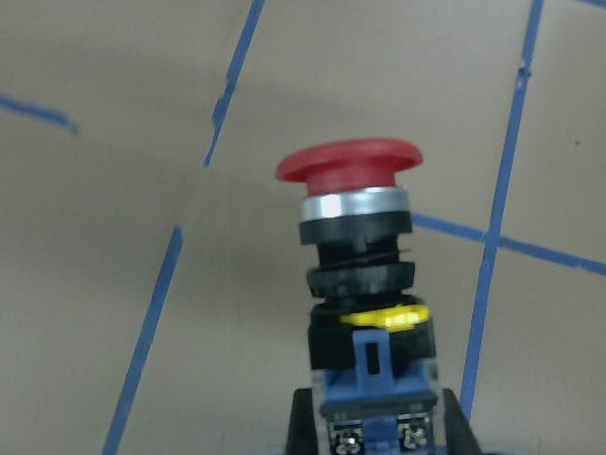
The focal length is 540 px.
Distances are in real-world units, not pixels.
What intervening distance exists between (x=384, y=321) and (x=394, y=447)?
2.9 centimetres

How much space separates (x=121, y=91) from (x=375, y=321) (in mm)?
386

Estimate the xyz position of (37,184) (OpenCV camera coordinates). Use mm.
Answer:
(-204, -33, 428)

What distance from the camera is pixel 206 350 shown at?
15.75 inches

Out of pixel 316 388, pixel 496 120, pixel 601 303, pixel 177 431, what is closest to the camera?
pixel 316 388

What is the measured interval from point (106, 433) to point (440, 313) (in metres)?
0.257

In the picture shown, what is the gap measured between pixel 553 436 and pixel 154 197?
1.155 feet

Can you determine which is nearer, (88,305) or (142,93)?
(88,305)

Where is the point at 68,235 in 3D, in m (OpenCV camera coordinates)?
(-0.178, 0.006, 0.419)

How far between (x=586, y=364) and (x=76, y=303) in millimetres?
388

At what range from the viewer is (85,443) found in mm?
383

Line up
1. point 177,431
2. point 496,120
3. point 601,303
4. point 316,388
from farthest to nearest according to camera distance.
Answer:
point 496,120
point 601,303
point 177,431
point 316,388

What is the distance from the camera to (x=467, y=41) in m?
0.468

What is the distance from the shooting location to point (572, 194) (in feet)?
1.432

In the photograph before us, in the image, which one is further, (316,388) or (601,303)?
(601,303)

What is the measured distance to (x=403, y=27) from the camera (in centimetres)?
47.0

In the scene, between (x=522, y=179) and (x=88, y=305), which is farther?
(x=522, y=179)

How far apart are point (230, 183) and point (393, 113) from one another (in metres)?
0.148

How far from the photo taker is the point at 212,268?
1.361 feet

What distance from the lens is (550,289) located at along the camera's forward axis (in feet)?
1.367

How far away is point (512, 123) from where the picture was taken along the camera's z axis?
1.478ft

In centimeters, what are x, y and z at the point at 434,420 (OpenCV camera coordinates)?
(3.1, 4.6, 12.6)

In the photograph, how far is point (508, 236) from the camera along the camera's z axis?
42.6 centimetres
